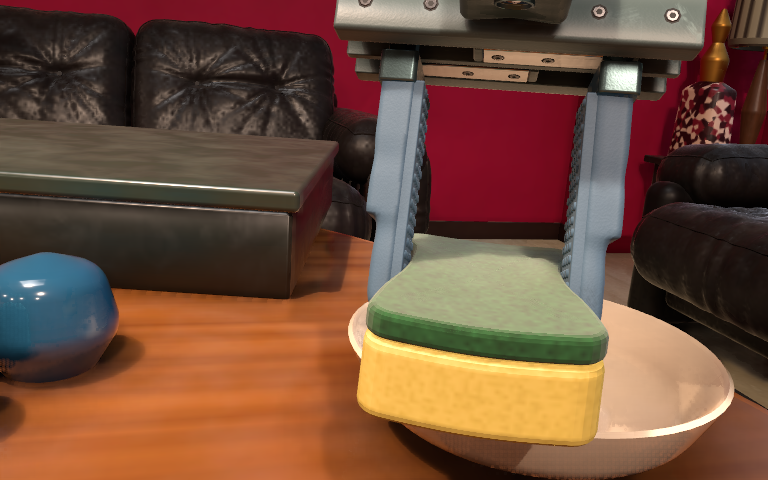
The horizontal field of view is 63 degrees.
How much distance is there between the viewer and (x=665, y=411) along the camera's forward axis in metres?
0.287

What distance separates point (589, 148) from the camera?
7.72 inches

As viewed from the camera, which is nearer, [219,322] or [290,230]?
[219,322]

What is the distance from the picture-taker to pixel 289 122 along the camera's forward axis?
6.609 ft

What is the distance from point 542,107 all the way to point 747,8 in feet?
2.722

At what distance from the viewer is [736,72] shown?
2665 millimetres

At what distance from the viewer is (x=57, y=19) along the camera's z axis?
189.9 centimetres

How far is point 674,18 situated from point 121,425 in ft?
0.855

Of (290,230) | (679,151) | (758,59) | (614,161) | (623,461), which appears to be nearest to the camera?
(614,161)

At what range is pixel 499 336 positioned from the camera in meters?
0.159

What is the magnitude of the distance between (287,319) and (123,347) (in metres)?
0.100

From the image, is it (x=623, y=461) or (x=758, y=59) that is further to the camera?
(x=758, y=59)

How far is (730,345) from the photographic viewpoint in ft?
5.839

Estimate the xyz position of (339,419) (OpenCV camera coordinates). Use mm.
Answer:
(-20, 82, 289)

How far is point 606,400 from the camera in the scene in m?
0.308

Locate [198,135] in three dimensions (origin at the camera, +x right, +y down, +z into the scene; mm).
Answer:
(-213, -120, 721)

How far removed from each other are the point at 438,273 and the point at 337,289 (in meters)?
0.276

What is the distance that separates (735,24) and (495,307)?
2.744 m

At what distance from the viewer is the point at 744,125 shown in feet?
8.208

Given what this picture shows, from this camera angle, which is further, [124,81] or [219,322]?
[124,81]

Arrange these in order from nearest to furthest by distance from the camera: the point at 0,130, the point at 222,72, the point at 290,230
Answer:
the point at 290,230 < the point at 0,130 < the point at 222,72

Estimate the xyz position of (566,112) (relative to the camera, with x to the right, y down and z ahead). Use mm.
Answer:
(809, -565, 2789)

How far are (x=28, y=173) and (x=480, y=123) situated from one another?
2.426 m
